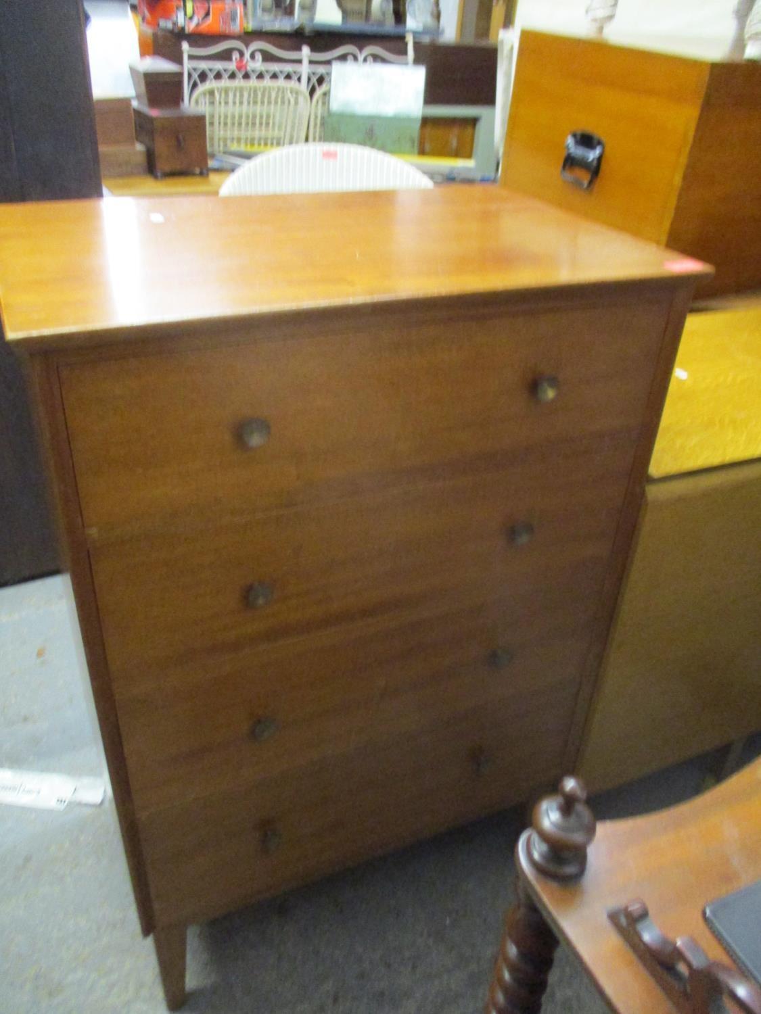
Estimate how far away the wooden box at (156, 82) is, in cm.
214.3
